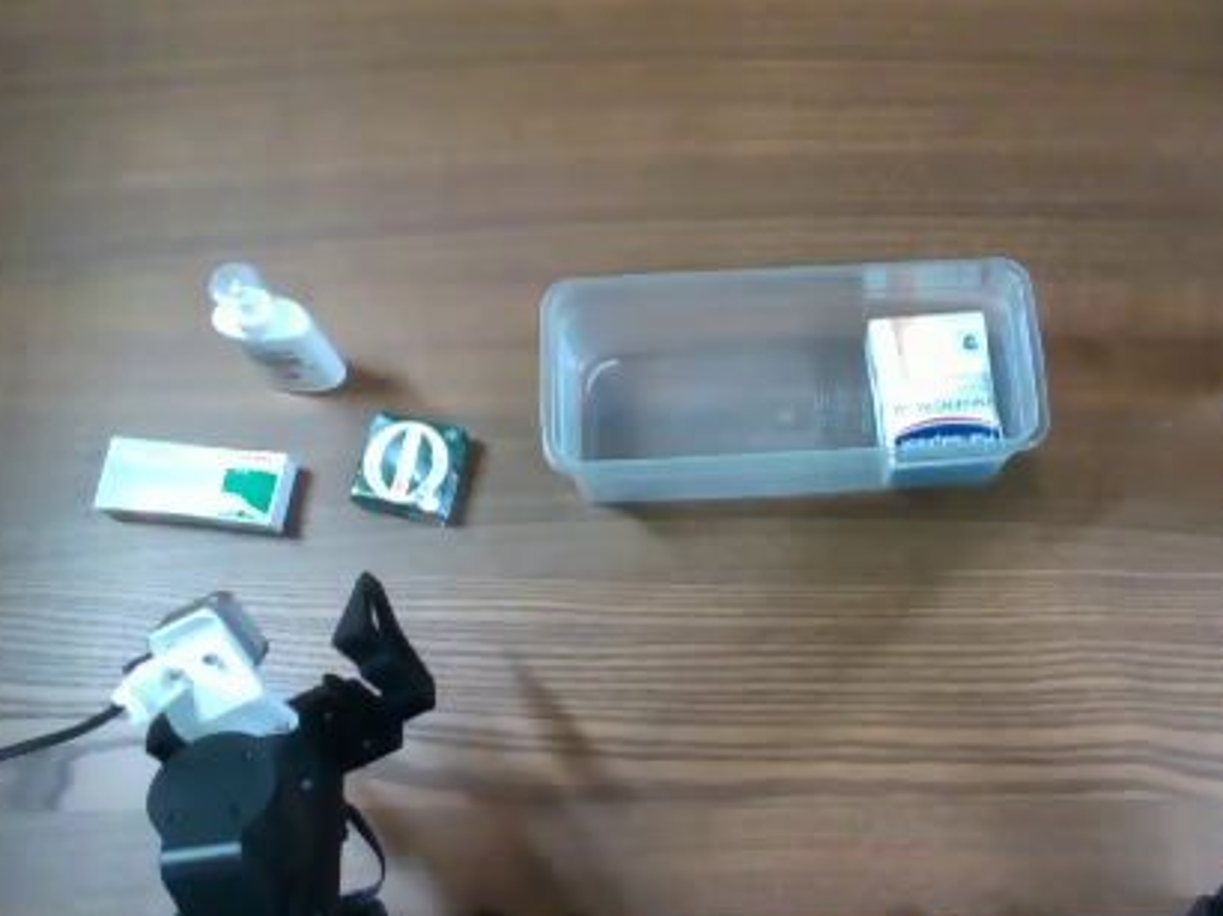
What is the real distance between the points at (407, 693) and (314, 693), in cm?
5.6
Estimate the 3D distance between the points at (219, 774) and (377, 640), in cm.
13.1
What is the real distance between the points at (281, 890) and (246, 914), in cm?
2.0
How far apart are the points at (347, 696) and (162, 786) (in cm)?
11.8
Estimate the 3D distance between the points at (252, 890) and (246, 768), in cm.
5.2
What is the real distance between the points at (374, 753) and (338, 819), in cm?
5.4
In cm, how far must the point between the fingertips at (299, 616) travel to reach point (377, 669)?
10.0
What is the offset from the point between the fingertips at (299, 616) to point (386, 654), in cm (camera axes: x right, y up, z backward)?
6.9, -1.4, 7.1
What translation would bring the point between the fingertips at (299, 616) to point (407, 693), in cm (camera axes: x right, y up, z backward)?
7.6, -3.7, 5.6
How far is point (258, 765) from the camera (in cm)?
60.1
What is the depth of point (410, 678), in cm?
73.1
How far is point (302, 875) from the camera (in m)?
0.646
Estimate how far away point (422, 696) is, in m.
0.742
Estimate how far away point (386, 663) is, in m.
0.719
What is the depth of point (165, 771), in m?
0.602
